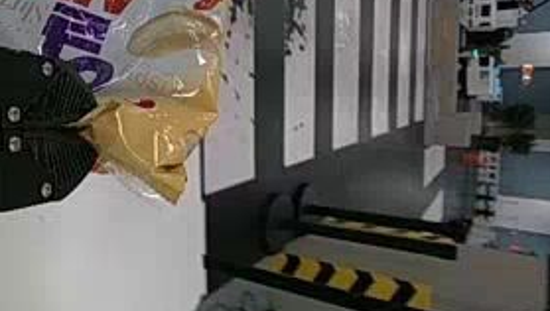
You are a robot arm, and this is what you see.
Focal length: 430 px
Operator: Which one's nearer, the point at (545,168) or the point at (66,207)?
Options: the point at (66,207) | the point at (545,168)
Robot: the point at (66,207)
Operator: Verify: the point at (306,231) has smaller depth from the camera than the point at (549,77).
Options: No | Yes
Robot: Yes
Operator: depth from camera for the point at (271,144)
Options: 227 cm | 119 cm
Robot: 227 cm
